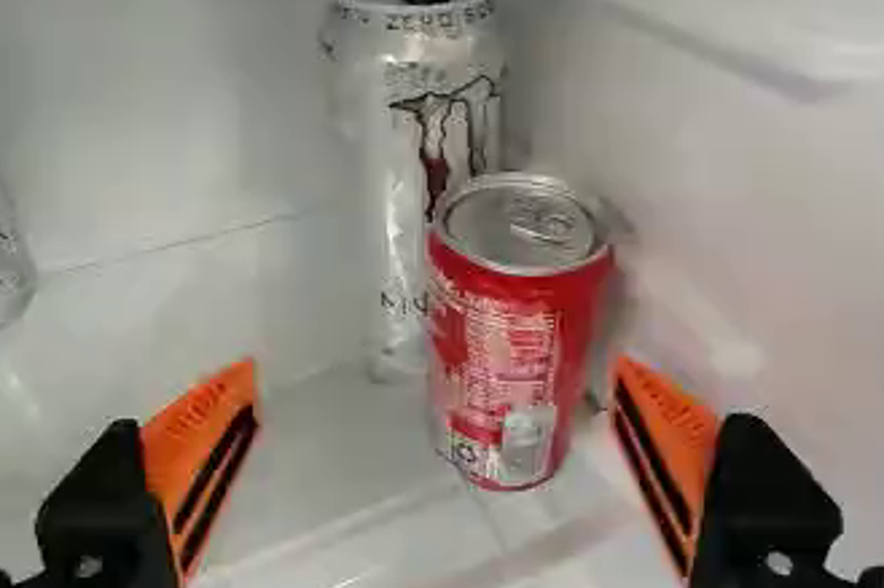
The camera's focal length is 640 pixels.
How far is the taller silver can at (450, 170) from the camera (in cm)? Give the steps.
Real size ≈ 5.0 cm
Edge pixels: (360, 185), (500, 163)
Apparent size = √((500 − 360)² + (185 − 163)²) = 142 px
Depth = focal length × real size / apparent size = 640 × 5.0 / 142 = 22.5 cm
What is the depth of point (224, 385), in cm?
17.2
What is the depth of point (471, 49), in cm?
20.0
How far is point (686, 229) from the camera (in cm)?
19.0
